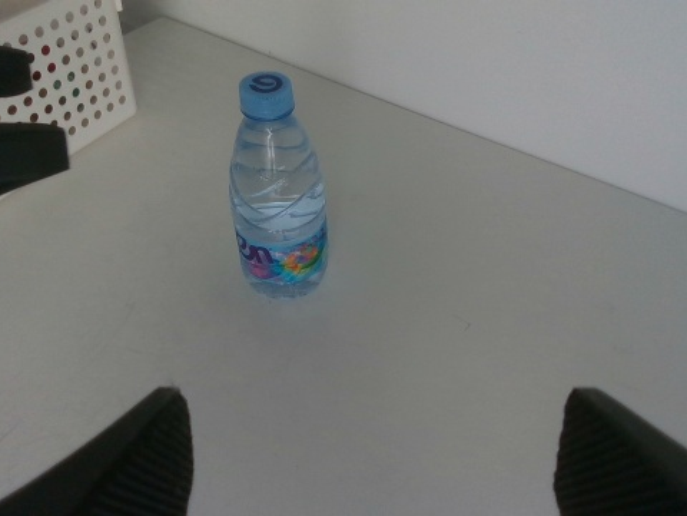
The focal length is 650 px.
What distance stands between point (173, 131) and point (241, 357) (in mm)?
302

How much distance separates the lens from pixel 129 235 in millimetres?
552

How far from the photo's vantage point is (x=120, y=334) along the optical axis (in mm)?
477

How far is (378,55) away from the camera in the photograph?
63.5cm

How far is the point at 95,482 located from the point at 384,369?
0.375m

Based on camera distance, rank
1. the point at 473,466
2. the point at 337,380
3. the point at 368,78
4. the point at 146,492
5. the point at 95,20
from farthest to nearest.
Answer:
the point at 368,78
the point at 95,20
the point at 337,380
the point at 473,466
the point at 146,492

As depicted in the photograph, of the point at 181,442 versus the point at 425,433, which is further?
the point at 425,433

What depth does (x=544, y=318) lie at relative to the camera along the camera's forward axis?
18.73 inches

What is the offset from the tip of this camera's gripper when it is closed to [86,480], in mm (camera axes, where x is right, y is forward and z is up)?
(-39, -36, 3)

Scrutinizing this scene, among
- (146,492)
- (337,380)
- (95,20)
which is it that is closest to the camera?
(146,492)

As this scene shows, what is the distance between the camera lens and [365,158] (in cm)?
62.1

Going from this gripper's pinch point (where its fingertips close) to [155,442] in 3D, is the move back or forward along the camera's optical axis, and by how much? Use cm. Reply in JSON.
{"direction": "back", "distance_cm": 2.1}

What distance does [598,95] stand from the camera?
52.3 cm

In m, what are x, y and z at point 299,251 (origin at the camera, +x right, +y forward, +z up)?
(-0.030, 0.438, 0.004)

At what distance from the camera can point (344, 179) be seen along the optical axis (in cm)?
59.9

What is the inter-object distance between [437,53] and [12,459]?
1.527 ft

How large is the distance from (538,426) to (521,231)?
184mm

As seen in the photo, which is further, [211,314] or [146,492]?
[211,314]

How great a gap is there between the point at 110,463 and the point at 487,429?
0.360m

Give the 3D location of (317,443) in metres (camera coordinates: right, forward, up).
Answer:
(-0.017, 0.411, -0.117)

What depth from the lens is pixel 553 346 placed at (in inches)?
18.07

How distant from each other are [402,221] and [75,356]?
0.279 metres

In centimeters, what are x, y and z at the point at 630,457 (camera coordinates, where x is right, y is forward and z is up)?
(4.1, 9.2, -2.8)

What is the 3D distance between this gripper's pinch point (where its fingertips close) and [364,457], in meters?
0.299

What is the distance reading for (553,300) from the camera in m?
0.489

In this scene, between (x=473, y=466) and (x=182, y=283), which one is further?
(x=182, y=283)

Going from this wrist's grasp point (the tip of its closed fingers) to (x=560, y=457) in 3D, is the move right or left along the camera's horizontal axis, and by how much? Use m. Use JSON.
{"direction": "right", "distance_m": 0.033}
